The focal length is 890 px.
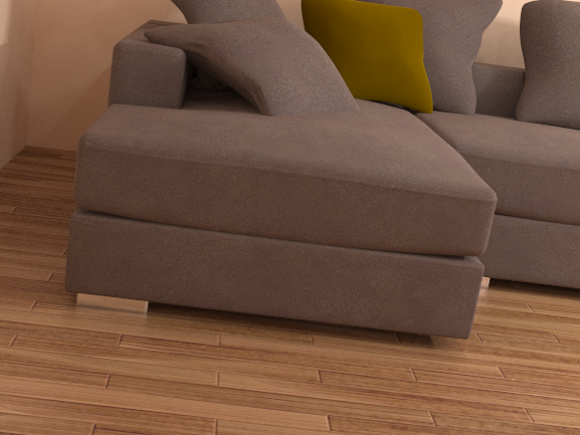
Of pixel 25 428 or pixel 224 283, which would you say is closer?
pixel 25 428

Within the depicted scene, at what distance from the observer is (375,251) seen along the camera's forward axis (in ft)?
8.93

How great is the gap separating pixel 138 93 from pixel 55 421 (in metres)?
1.44

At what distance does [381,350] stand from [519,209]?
0.94 m

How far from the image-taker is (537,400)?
259 cm

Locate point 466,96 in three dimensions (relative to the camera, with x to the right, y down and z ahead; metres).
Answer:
(0.80, -0.55, 4.06)

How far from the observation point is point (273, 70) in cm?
313

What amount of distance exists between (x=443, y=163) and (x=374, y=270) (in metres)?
0.43

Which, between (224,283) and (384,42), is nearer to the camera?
(224,283)

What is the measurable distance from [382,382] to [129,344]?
73 centimetres

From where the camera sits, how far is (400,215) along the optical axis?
8.80 feet

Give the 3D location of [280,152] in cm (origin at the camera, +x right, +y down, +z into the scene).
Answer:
(-3, -20, 267)

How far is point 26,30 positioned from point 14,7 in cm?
31

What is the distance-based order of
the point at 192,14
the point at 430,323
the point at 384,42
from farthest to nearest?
the point at 384,42
the point at 192,14
the point at 430,323

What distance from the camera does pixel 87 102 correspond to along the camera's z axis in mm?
4612

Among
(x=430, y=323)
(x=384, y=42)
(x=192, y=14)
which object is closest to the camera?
(x=430, y=323)

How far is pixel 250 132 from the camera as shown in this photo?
2.80m

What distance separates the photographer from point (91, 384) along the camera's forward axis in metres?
2.27

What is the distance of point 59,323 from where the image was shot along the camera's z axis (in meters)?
2.59

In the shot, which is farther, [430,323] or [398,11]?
[398,11]

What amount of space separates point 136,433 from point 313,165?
3.16 ft

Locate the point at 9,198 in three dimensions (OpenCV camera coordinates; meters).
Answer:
(-1.18, -0.08, 3.70)

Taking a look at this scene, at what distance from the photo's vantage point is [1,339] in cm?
244
